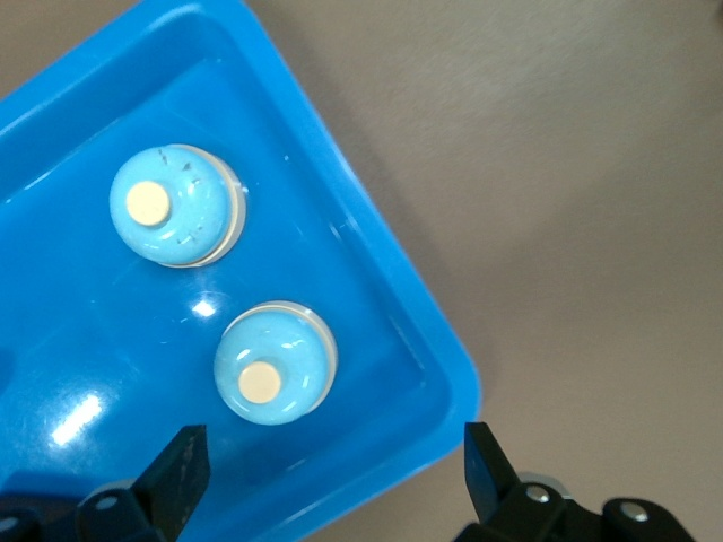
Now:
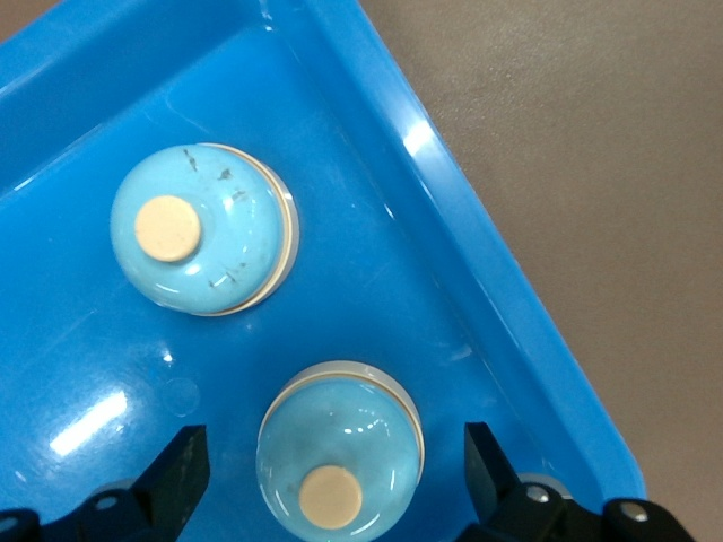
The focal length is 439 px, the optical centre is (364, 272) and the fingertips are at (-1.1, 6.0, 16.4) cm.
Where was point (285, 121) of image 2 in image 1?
[235, 127]
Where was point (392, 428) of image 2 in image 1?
[308, 343]
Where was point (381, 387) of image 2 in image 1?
[303, 317]
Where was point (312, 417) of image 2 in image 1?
[251, 333]
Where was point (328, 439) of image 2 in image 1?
[260, 347]
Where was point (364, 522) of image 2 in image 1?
[285, 404]
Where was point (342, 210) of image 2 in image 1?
[276, 192]
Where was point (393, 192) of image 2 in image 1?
[310, 179]
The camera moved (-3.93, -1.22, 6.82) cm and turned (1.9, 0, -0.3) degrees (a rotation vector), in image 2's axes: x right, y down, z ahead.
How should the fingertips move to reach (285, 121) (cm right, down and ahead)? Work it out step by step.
Same point in image 1: (235, 127)
Lens distortion: small
Corrected for the turn = (235, 127) rotated by (-1.9, 0, 0.3) degrees = (237, 142)
Parallax in x = 237 − 285 = -48 px
Pixels from centre = 237 − 364 = -127 px
Depth = (focal length × move right − pixels from centre × move ahead) ÷ parallax = (439 × (-3.93) − (-127) × 6.82) ÷ (-48) = (-1725.27 − (-866.14)) ÷ (-48) = -859.13 ÷ (-48) = 17.9 cm
Right of the camera = (x − centre x) × depth ÷ focal length = (285 − 364) × 17.9 ÷ 439 = -3.2 cm
Down from the camera = (y − centre y) × depth ÷ focal length = (121 − 272) × 17.9 ÷ 439 = -6.2 cm
From the fingertips = (right, down, depth) − fingertips = (-3.2, -6.2, 17.9) − (-1.1, 6.0, 16.4) = (-2.1, -12.2, 1.5) cm
Between the fingers? no
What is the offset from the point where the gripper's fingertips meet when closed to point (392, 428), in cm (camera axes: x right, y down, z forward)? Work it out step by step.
Same point in image 1: (308, 343)
Lens distortion: small
Corrected for the turn = (308, 343) rotated by (-1.9, 0, 0.3) degrees = (307, 358)
Parallax in x = 307 − 392 = -85 px
Pixels from centre = 307 − 364 = -57 px
Depth = (focal length × move right − pixels from centre × move ahead) ÷ parallax = (439 × (-3.93) − (-57) × 6.82) ÷ (-85) = (-1725.27 − (-388.74)) ÷ (-85) = -1336.53 ÷ (-85) = 15.7 cm
Right of the camera = (x − centre x) × depth ÷ focal length = (392 − 364) × 15.7 ÷ 439 = 1.0 cm
Down from the camera = (y − centre y) × depth ÷ focal length = (428 − 272) × 15.7 ÷ 439 = 5.6 cm
From the fingertips = (right, down, depth) − fingertips = (1.0, 5.6, 15.7) − (-1.1, 6.0, 16.4) = (2.1, -0.4, -0.7) cm
Between the fingers? maybe
